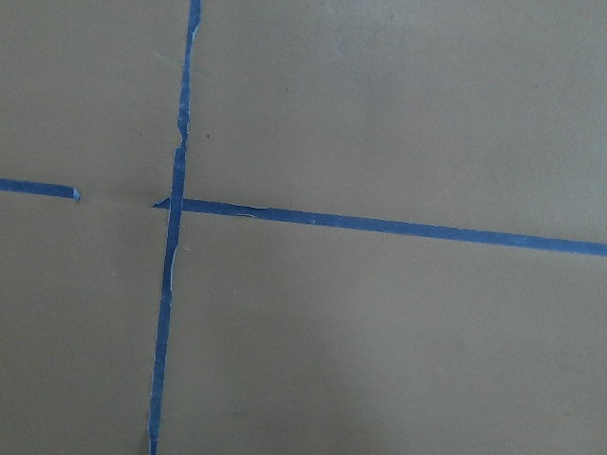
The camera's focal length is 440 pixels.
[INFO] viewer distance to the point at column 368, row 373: 36cm
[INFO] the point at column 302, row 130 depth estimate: 35cm
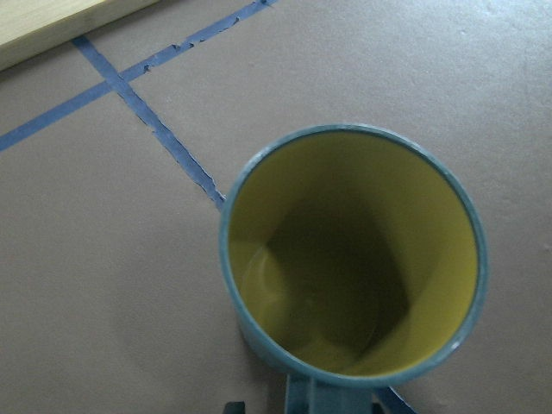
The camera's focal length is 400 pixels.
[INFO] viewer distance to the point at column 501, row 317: 21cm
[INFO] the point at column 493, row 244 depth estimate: 23cm
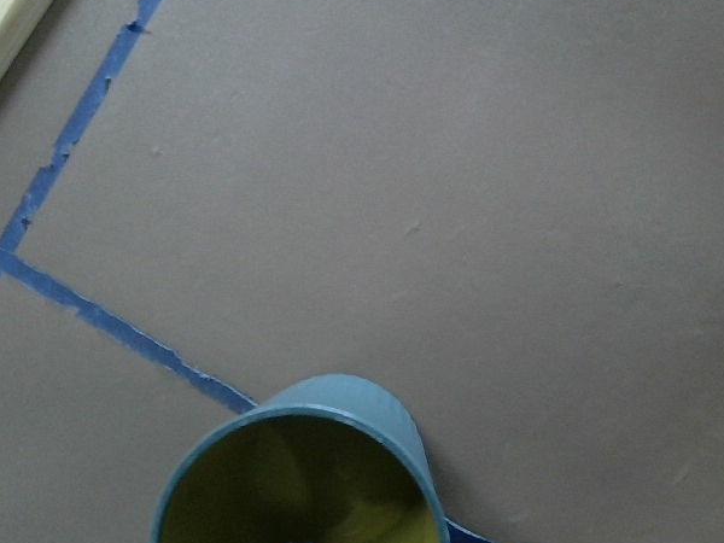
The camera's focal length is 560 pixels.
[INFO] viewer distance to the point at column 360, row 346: 25cm
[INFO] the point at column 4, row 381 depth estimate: 26cm
